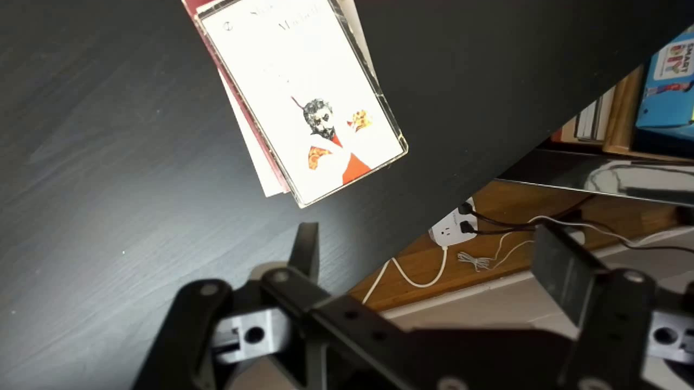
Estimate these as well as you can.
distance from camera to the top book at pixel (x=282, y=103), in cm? approximately 36.2 centimeters
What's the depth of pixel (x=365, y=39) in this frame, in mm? approximately 369 millimeters
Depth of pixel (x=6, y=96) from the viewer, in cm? approximately 33.6 centimeters
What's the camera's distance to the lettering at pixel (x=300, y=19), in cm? approximately 35.5 centimeters
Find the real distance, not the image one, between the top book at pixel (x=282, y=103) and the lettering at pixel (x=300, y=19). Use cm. approximately 7.6 centimeters
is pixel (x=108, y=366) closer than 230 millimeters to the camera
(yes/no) no
